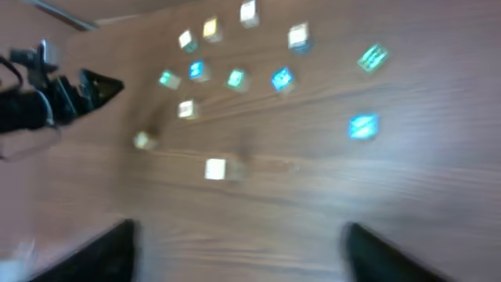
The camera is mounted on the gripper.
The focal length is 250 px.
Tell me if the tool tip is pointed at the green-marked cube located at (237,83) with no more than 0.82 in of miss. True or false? False.
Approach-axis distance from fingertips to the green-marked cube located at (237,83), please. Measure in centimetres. The green-marked cube located at (237,83): 41.0 cm.
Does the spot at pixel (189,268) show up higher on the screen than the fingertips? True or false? False.
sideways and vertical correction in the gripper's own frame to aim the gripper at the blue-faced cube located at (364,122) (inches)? The gripper should go 6.5 in to the right and 2.3 in down.
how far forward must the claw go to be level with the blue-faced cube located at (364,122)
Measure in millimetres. 272 mm forward.
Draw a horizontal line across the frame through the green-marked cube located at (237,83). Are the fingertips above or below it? The fingertips appear below the green-marked cube located at (237,83) in the frame.
